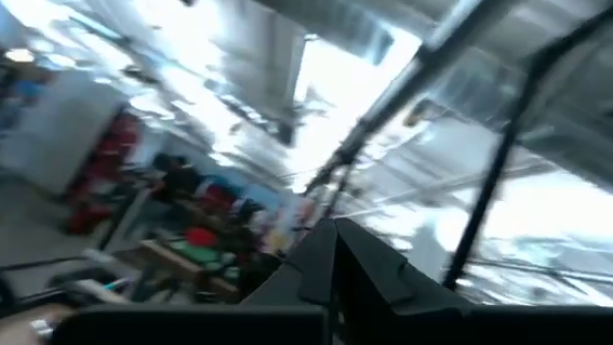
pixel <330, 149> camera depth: 4.2 m
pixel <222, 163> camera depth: 4.8 m
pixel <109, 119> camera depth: 4.6 m
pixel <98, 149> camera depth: 4.6 m
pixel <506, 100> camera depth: 2.3 m
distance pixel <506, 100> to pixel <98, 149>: 4.7 m
